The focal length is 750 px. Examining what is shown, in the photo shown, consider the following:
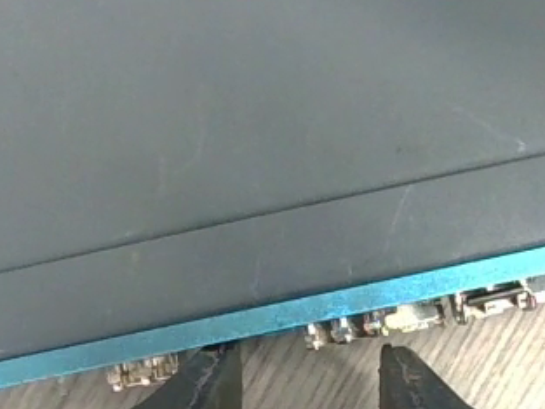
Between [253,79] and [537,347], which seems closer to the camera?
[253,79]

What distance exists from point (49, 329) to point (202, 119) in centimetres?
4.6

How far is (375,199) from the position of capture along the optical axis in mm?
132

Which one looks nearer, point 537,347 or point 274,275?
point 274,275

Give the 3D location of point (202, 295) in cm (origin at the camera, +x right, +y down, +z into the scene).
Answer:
(-1.2, 1.6, 13.2)

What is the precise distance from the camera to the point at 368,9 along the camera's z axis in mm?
139

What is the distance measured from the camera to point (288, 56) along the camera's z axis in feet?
0.455

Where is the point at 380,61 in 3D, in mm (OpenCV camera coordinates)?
(20, -25, 137)

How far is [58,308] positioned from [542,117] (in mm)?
92

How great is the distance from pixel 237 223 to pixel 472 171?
42 mm

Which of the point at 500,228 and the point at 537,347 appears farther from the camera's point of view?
the point at 537,347

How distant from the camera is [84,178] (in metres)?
0.139

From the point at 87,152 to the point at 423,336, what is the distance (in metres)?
0.083

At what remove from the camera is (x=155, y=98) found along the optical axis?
0.460 ft

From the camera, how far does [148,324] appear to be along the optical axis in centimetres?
13.2

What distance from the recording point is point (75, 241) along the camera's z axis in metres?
0.137

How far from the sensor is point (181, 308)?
0.132 meters

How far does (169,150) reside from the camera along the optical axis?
138 mm

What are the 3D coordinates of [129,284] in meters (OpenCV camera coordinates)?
(-0.025, 0.014, 0.134)

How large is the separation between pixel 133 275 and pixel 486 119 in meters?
0.068
